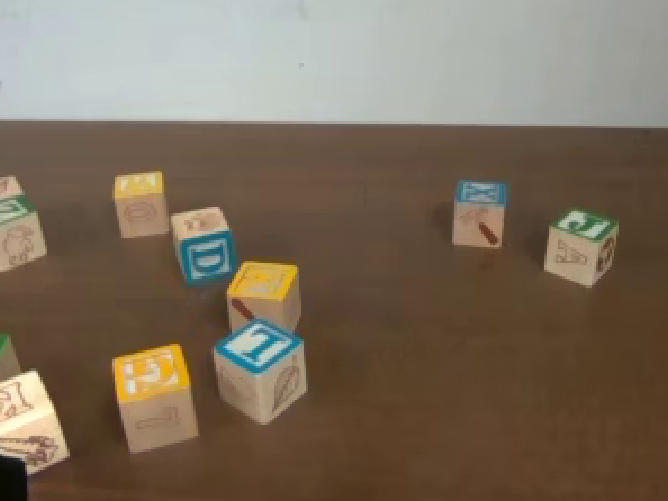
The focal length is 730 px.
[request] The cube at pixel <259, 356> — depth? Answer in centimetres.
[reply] Approximately 32.9 centimetres
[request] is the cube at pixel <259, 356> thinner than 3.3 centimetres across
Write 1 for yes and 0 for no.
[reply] 0
